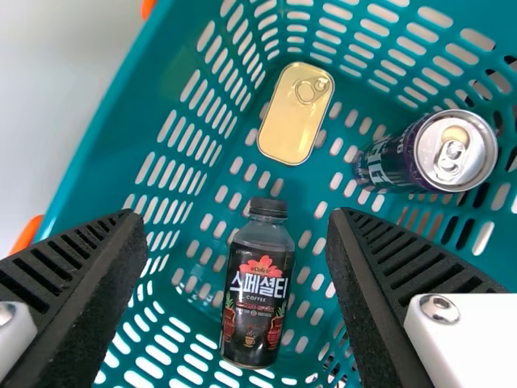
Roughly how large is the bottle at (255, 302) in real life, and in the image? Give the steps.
Real size ≈ 16.0 cm
Edges: (247, 368), (268, 199)
Size in the image = √((268 − 247)² + (368 − 199)²) = 170 px
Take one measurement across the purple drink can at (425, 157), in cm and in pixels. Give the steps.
Real size ≈ 5.0 cm
Edges: (425, 115), (425, 191)
Size in the image = 191 − 115 = 76 px
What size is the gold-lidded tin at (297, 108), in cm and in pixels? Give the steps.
Real size ≈ 10.0 cm
Edges: (278, 160), (313, 66)
Size in the image = √((313 − 278)² + (160 − 66)²) = 100 px
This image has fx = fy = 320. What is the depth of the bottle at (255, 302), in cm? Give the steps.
Distance from the camera = focal length × real size ÷ size in the image = 320 × 16.0 ÷ 170 = 30.1 cm
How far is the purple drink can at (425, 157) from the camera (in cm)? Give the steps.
Distance from the camera = focal length × real size ÷ size in the image = 320 × 5.0 ÷ 76 = 21.1 cm
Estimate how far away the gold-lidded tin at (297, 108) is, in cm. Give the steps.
Distance from the camera = focal length × real size ÷ size in the image = 320 × 10.0 ÷ 100 = 32.0 cm
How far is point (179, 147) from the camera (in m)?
0.258
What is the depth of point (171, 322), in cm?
33.2
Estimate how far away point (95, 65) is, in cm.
24.7
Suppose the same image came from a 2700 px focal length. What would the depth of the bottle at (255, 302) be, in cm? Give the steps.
Distance from the camera = focal length × real size ÷ size in the image = 2700 × 16.0 ÷ 170 = 254.1 cm
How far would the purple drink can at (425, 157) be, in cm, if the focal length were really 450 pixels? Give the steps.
Distance from the camera = focal length × real size ÷ size in the image = 450 × 5.0 ÷ 76 = 29.6 cm
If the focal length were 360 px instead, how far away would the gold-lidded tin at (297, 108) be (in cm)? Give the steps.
Distance from the camera = focal length × real size ÷ size in the image = 360 × 10.0 ÷ 100 = 36.0 cm
